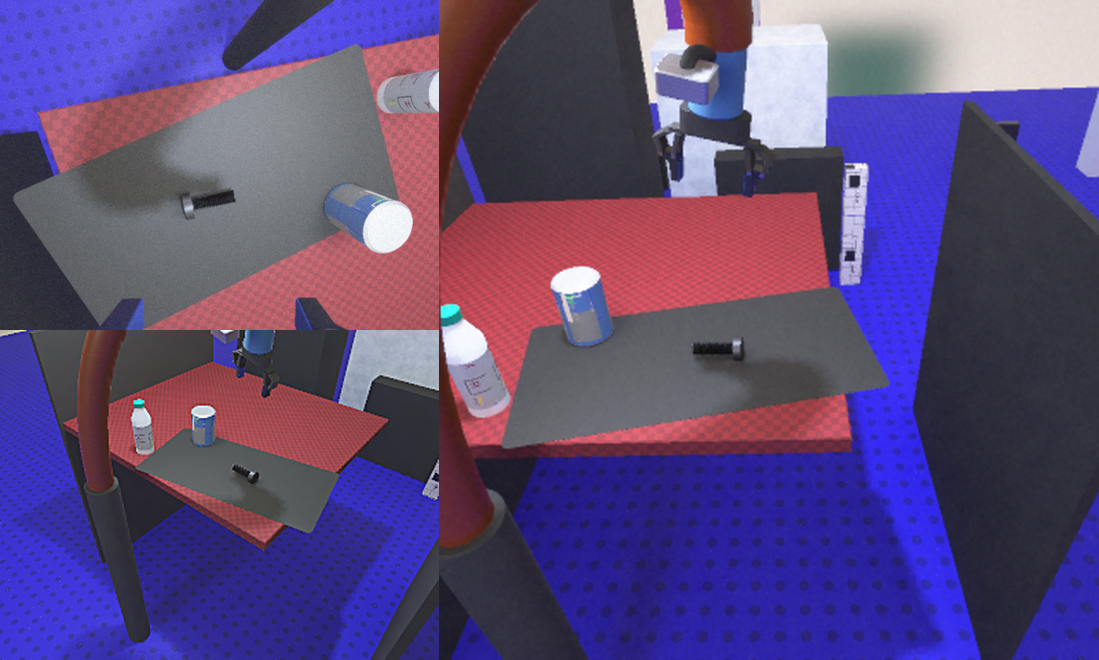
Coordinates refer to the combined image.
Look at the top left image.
<question>How far away along the pointing direction is the bottle from the gripper fingertips? A rough figure will do. Tell me briefly.</question>
<answer>Around 23 cm forward.</answer>
<question>How far must the jaws travel forward to reach the level of the bolt? A rough figure will do. Tell me briefly.</question>
<answer>About 26 cm, forward only.</answer>
<question>Quick one: lateral offset from the jaws to the bottle? A rough figure will do. Tell me briefly.</question>
<answer>From here, 26 cm to the right.</answer>
<question>Do I correct left or right to get aligned with the bolt? Tell me briefly.</question>
<answer>Going by the photo, left.</answer>
<question>What distance lies between the can and the tips of the gripper? A rough figure will do. Tell me briefly.</question>
<answer>29 cm in a straight line.</answer>
<question>In the wrist camera's image, what's the vertical gap between the bottle and the gripper's pointing direction? A rough figure will do. Tell me briefly.</question>
<answer>Looks like 15 cm up.</answer>
